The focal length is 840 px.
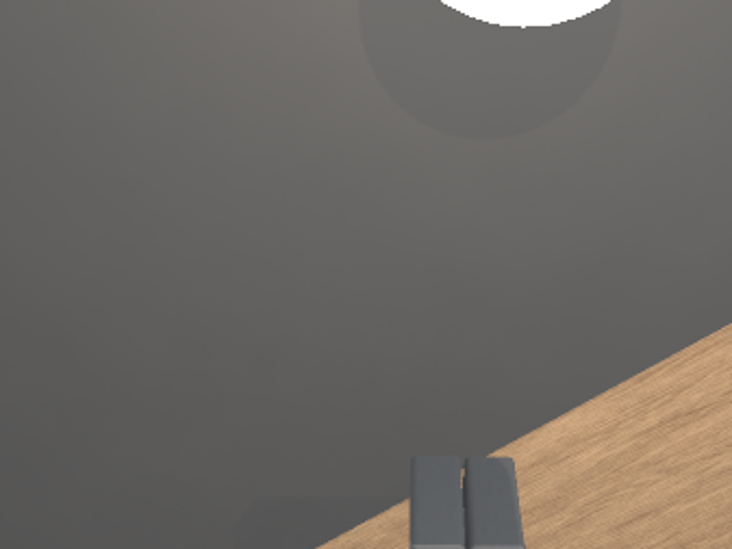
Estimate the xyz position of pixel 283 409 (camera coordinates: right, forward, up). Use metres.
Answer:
(-0.037, 0.375, -0.061)

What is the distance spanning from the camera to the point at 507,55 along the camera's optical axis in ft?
0.936

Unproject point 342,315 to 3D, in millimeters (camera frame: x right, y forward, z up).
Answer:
(-10, 346, -17)

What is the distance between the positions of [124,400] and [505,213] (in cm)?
18.8

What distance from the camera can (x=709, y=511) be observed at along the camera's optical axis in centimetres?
164.6

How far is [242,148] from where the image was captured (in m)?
0.309

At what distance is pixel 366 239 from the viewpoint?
326 mm

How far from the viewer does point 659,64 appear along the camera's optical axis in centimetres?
28.3

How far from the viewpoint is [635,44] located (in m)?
0.281

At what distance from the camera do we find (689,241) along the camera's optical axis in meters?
0.318

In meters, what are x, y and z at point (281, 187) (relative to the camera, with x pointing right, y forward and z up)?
(-0.031, 0.317, 0.031)

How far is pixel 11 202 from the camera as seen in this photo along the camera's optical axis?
0.327 metres

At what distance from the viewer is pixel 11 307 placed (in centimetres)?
35.3

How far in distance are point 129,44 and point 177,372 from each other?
0.139 meters
